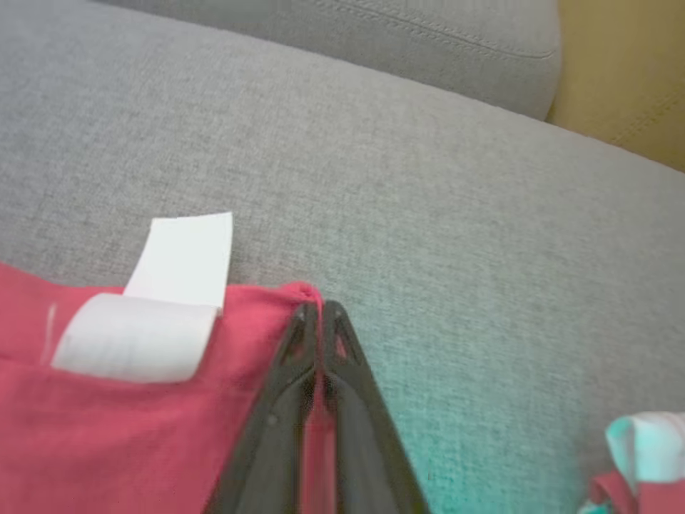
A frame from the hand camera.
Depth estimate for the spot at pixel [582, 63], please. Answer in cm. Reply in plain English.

From where the picture was taken, the spot at pixel [582, 63] is about 36.4 centimetres away.

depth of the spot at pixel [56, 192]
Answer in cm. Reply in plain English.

Along the camera's viewing axis, the spot at pixel [56, 192] is 10.7 centimetres out.

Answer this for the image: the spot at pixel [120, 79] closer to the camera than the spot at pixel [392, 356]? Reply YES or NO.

NO.

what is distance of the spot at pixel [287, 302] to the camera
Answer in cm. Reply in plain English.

The spot at pixel [287, 302] is at a depth of 9.9 centimetres.

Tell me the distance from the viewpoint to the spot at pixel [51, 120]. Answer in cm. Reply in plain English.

Looking through the camera, the spot at pixel [51, 120] is about 12.3 centimetres away.

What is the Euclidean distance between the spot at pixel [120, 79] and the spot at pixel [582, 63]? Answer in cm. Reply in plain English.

As the crow flies, the spot at pixel [120, 79] to the spot at pixel [582, 63] is 40.7 centimetres.

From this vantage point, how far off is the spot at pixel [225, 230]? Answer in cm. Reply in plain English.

The spot at pixel [225, 230] appears at a camera distance of 11.0 centimetres.

